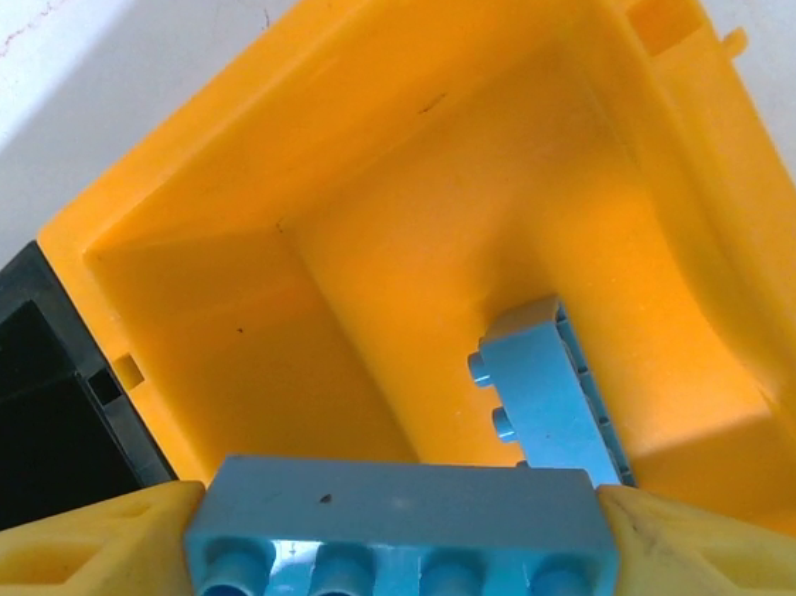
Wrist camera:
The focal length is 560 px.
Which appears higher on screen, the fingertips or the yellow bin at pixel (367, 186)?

The yellow bin at pixel (367, 186) is higher in the picture.

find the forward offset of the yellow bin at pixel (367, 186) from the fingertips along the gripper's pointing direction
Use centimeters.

Approximately 9.9 cm.

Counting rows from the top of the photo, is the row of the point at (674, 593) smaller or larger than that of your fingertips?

The row number is larger for the point at (674, 593).

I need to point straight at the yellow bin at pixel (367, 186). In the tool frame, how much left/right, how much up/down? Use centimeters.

Aligning the claw with the yellow bin at pixel (367, 186) in the end effector's frame takes 1.0 cm left and 3.1 cm up.

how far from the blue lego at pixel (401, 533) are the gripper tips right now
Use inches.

Around 0.6 in to the blue lego at pixel (401, 533).

